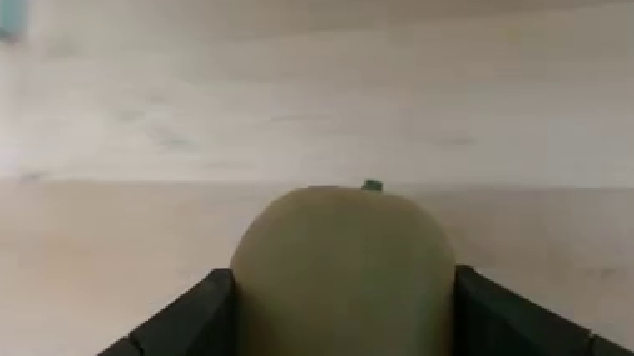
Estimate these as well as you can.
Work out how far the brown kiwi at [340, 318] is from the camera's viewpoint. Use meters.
0.091 meters, roughly.
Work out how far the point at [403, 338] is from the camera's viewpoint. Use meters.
0.092 meters, roughly.
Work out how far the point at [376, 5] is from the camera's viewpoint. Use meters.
0.162 meters, roughly.
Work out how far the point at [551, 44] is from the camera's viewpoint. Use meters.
0.146 meters, roughly.
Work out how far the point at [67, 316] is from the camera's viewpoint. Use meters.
0.194 meters, roughly.
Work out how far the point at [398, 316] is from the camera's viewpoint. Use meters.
0.092 meters, roughly.
